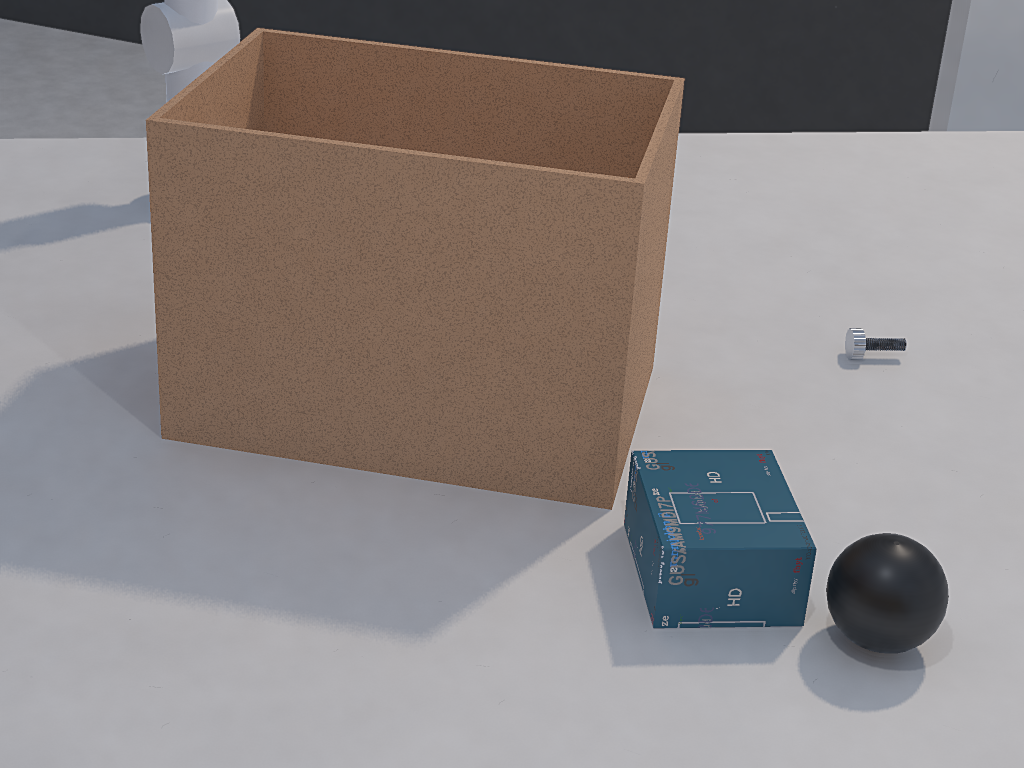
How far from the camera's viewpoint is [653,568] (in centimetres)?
95.7

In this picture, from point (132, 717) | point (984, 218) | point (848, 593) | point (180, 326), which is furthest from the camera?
point (984, 218)

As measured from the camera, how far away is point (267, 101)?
1.197 m

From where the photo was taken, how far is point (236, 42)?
138.6cm

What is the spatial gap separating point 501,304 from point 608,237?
80 millimetres

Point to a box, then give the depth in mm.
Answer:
[717, 539], 943 mm

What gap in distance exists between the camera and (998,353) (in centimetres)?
129.1

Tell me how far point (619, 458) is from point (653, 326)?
150 millimetres

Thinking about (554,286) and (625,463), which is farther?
(625,463)

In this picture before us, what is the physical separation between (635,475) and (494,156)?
0.286 m

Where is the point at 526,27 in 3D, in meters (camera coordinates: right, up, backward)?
(0.032, 0.790, -3.744)

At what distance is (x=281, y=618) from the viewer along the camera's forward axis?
947 millimetres

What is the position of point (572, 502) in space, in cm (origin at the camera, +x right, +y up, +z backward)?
(3.8, -7.5, -106.9)

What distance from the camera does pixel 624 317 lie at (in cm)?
100.2

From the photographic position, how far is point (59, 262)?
1.340 m

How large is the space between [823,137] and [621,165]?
592 mm

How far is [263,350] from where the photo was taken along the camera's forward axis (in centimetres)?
106.4

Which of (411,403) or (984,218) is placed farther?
(984,218)
